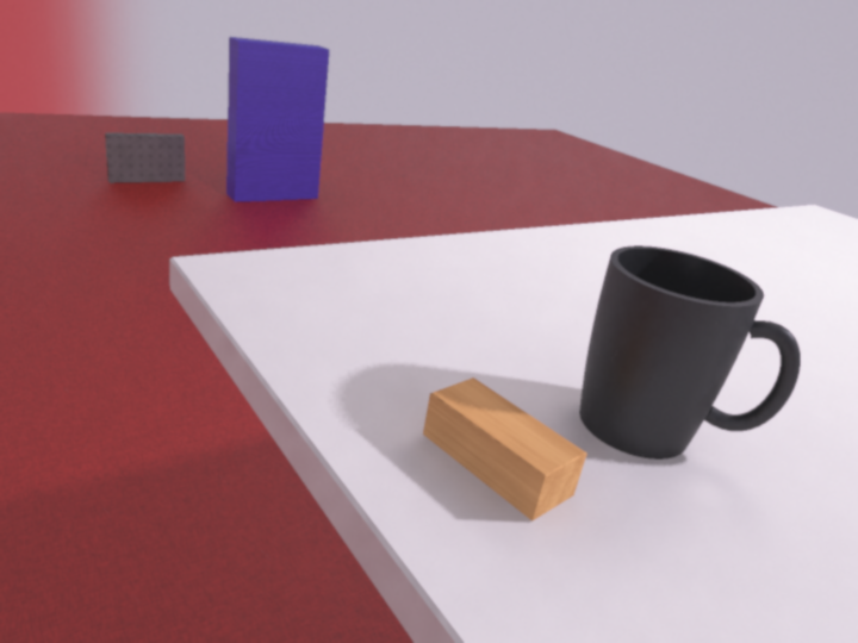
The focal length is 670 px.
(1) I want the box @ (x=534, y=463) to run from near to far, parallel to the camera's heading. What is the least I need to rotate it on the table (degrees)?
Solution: 46°.
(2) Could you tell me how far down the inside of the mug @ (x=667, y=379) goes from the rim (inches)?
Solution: 3.9 inches.
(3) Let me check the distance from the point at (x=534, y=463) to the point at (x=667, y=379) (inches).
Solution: 3.6 inches.
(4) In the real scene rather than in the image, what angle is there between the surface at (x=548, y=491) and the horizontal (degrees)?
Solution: 90°.
